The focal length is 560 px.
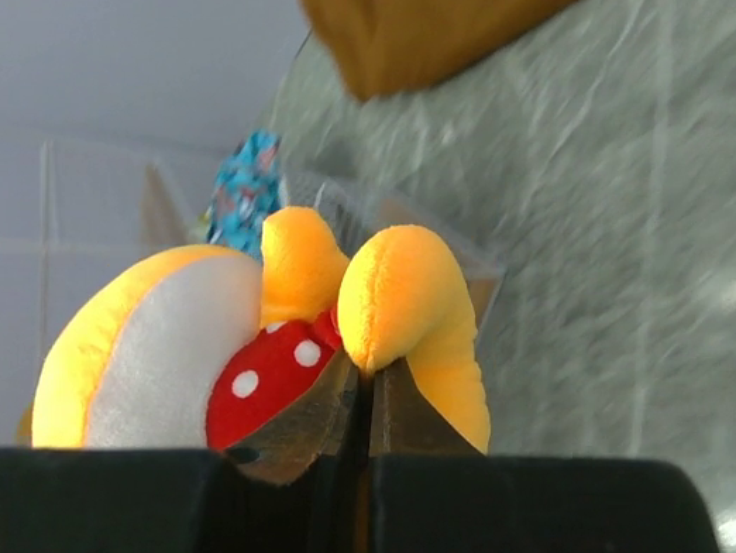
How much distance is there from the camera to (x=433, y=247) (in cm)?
13.6

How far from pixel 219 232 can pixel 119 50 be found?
295 millimetres

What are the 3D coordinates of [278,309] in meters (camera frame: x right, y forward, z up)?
(-0.027, 0.170, -0.010)

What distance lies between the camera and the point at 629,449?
0.359 m

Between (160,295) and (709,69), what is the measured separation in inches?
13.11

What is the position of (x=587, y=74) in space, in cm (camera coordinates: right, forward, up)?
(15.8, 39.4, 14.6)

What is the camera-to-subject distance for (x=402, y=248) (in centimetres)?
13.2

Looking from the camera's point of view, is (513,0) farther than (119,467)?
Yes

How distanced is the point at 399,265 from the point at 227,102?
862 millimetres

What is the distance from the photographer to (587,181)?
0.392 meters

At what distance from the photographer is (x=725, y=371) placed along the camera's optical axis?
0.310 metres

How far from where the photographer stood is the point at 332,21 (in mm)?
579

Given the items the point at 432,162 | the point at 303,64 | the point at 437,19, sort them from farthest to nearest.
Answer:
the point at 303,64, the point at 432,162, the point at 437,19

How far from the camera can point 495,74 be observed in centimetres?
47.2

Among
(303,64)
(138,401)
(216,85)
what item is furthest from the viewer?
(216,85)

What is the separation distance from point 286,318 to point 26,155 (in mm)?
857

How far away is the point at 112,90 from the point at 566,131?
27.33 inches

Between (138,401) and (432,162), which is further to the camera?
(432,162)

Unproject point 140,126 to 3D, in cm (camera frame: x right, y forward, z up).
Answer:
(-36.8, 91.3, 24.3)

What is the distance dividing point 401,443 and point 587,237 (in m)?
0.351

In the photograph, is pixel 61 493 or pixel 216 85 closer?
pixel 61 493

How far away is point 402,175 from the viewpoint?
585mm

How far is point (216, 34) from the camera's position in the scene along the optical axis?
30.89 inches
